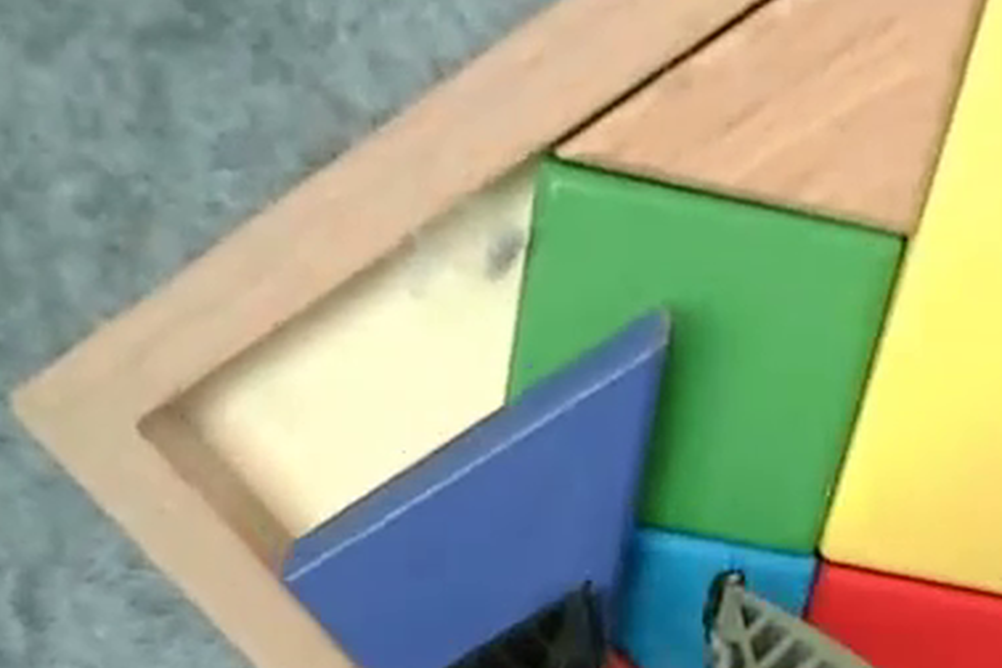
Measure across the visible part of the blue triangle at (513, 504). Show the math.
Real size ≈ 2.0 cm
Endpoints: (466, 433), (569, 590)
Size in pixels = sqrt((569 - 466)^2 + (590 - 433)^2) = 188 px
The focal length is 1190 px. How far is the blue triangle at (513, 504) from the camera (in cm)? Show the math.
Depth = focal length * real size / size in pixels = 1190 * 2.0 / 188 = 12.7 cm
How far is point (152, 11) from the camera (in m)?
0.12
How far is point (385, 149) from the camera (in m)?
0.11
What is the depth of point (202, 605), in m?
0.14
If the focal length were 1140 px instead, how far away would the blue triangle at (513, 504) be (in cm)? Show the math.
Depth = focal length * real size / size in pixels = 1140 * 2.0 / 188 = 12.1 cm
